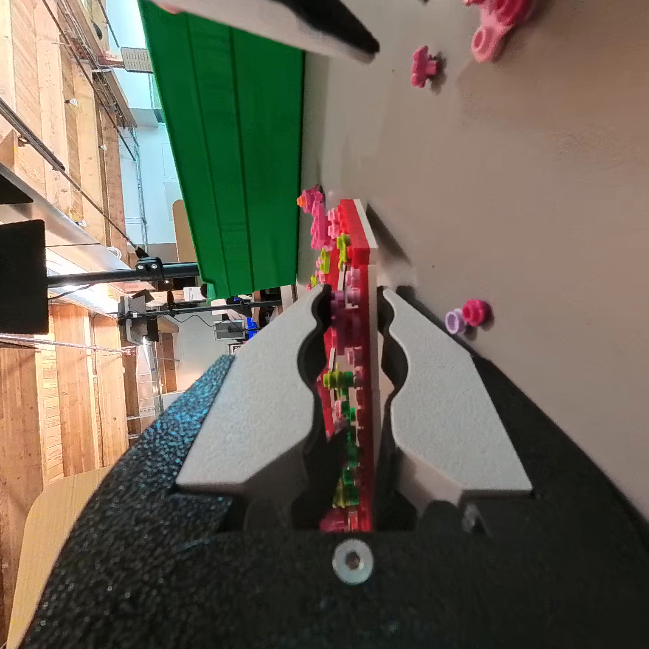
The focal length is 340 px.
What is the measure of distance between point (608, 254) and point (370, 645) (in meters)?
0.071

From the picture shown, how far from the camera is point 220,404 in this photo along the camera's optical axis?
0.269 feet

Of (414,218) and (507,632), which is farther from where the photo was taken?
(414,218)

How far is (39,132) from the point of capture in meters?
5.219

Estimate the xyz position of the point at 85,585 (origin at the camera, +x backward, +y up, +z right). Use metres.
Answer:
(-0.053, -0.038, -0.035)

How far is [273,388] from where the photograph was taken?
0.281 feet

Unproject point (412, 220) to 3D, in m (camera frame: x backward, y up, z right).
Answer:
(-0.124, 0.039, 0.034)

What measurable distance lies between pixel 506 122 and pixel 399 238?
6.3cm

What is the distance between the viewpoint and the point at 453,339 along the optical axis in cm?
10.7

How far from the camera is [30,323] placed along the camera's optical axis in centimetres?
52.2

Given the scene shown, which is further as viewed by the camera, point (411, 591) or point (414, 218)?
point (414, 218)

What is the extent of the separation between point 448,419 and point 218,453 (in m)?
0.050

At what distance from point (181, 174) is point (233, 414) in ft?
0.881

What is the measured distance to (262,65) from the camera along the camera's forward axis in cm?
25.0

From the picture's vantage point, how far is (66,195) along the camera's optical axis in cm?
525.6

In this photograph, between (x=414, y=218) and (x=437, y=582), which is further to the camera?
(x=414, y=218)

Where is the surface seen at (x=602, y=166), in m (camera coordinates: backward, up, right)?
(-0.057, 0.028, 0.049)

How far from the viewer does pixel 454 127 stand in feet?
0.314

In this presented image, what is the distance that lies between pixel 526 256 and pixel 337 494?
0.338 feet

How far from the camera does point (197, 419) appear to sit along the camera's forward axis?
79mm

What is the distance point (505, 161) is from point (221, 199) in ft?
0.914
